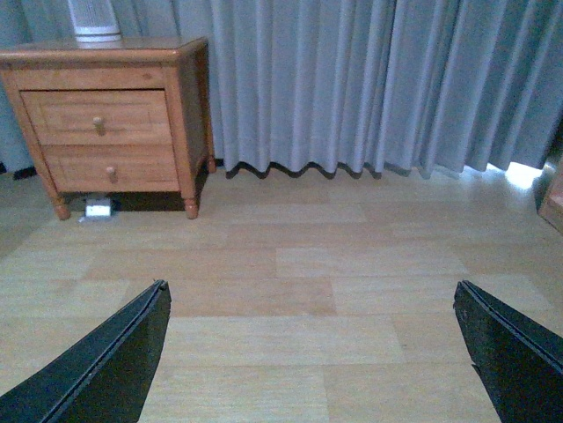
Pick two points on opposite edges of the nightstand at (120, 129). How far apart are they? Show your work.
Actual size ≈ 56.7 cm
Endpoints: (23, 133), (210, 126)
Size in the image = √((210 - 23)² + (133 - 126)²) = 187 px
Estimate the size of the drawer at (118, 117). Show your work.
Actual size ≈ 36.6 cm
Endpoints: (30, 117), (167, 117)
Size in the image = 167 - 30 = 137 px
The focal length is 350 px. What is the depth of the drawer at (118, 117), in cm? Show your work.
Distance from the camera = focal length × actual size / size in the image = 350 × 36.6 / 137 = 93.5 cm
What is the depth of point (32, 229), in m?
1.110
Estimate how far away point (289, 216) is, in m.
1.176
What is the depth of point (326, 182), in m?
1.385
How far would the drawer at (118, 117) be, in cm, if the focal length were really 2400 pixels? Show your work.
Distance from the camera = focal length × actual size / size in the image = 2400 × 36.6 / 137 = 641.2 cm
